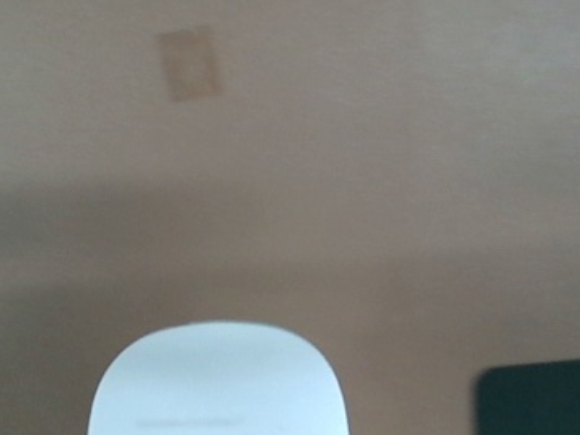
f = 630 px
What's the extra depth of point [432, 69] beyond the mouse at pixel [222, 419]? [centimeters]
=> 14.6 centimeters.
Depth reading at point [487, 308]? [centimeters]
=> 29.9 centimeters.
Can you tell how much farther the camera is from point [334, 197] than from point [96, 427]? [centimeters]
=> 15.3 centimeters.
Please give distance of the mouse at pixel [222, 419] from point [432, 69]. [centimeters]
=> 19.7 centimeters.
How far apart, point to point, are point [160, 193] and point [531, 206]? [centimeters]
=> 16.9 centimeters.
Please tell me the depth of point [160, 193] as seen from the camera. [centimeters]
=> 28.6 centimeters.
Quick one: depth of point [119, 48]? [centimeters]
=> 27.6 centimeters.
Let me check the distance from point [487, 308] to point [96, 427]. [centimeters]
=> 21.3 centimeters.
